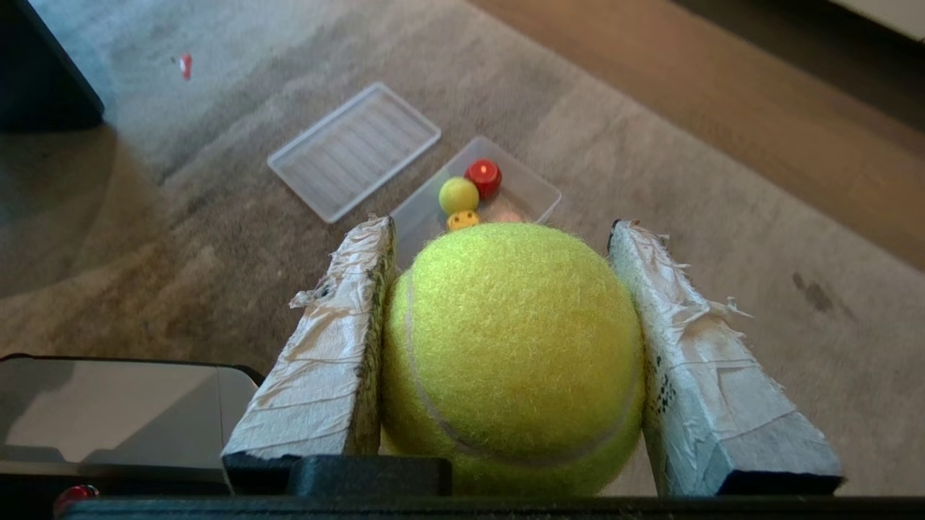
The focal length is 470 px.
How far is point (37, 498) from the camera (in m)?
0.40
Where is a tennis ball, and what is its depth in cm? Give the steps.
Pixel: (457, 190)
Endpoints: (439, 198), (477, 190)
Apparent span = √((477 - 439)² + (198 - 190)²) = 39 px
Real span ≈ 6.4 cm
Depth = focal length × real span / apparent span = 470 × 6.4 / 39 = 77.1 cm
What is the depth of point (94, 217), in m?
0.79
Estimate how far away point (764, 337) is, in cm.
73.8
